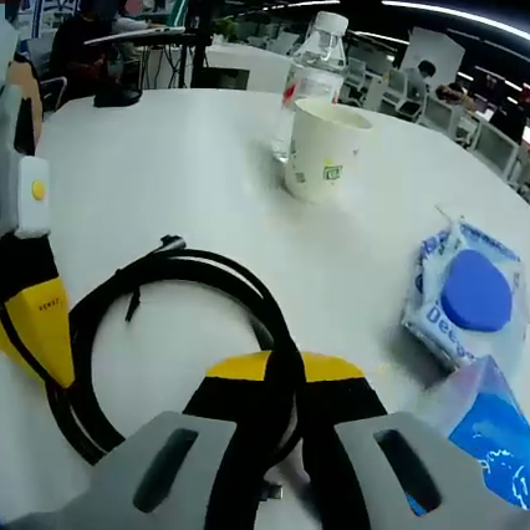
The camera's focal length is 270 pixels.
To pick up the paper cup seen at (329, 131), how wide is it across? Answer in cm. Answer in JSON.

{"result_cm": 5.8}

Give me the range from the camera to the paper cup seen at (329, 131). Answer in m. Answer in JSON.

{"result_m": 0.198}

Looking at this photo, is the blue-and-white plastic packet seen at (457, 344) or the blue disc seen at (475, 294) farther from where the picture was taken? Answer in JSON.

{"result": "blue disc"}

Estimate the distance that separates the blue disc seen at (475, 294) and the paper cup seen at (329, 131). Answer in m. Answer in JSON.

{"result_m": 0.187}

